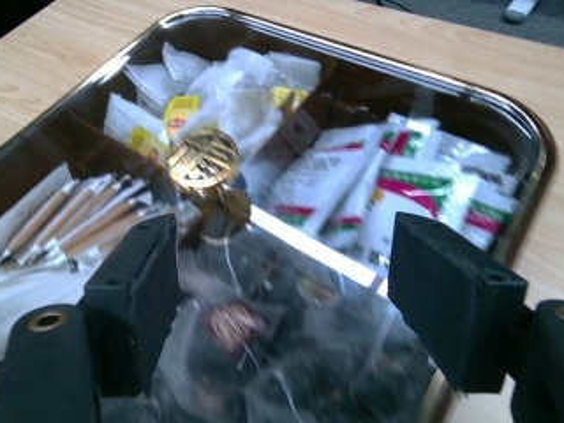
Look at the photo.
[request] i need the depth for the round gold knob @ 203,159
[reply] It's roughly 16.6 cm from the lens.
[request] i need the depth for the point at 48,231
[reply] It's roughly 20.7 cm from the lens.
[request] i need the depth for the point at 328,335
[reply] It's roughly 15.2 cm from the lens.
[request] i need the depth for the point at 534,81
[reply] It's roughly 29.8 cm from the lens.
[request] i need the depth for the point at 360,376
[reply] It's roughly 15.0 cm from the lens.
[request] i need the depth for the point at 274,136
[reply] It's roughly 21.7 cm from the lens.
